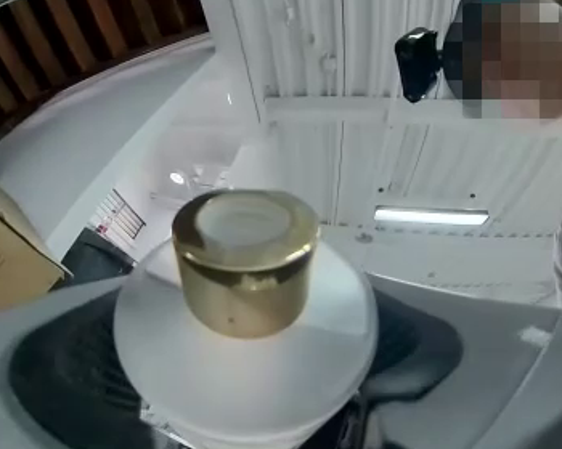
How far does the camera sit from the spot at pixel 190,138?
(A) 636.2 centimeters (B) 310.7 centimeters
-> (A) 636.2 centimeters
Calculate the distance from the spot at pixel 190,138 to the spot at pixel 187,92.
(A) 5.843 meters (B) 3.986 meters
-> (A) 5.843 meters
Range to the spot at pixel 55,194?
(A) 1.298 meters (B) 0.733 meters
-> (B) 0.733 meters
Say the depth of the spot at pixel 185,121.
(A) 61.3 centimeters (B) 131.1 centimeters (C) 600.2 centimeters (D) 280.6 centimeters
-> (C) 600.2 centimeters
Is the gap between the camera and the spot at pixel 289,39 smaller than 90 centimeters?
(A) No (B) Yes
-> (A) No
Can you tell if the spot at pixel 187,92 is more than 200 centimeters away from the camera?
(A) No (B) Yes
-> (A) No
